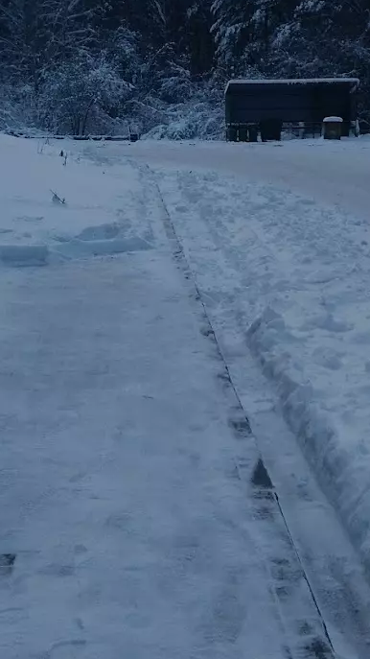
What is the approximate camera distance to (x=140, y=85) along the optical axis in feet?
151

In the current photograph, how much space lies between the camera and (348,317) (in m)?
5.86

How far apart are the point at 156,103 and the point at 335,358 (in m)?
40.7

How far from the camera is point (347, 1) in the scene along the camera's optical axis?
38079mm

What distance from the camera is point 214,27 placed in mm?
44850

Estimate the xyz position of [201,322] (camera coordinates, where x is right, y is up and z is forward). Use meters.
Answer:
(0.11, 0.04, 6.12)

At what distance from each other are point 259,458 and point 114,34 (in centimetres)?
4562

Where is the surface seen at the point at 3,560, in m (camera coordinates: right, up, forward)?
(-0.61, -0.78, 3.11)

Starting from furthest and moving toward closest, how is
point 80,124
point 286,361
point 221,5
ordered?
1. point 221,5
2. point 80,124
3. point 286,361

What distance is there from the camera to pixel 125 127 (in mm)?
40190

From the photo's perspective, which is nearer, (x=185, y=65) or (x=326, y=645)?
(x=326, y=645)

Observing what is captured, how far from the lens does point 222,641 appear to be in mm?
2676

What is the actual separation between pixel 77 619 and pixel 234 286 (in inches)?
185

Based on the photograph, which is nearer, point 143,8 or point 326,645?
point 326,645

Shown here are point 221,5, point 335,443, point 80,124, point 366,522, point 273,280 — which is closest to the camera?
point 366,522

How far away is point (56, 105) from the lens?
3599cm

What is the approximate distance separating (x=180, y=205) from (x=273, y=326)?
670cm

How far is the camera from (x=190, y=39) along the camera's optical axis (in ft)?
162

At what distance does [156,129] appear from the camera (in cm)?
3827

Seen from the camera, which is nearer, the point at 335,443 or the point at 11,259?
the point at 335,443

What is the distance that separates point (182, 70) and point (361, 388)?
143 ft

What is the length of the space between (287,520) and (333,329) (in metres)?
2.38

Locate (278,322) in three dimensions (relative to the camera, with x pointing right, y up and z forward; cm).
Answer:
(59, 4, 576)
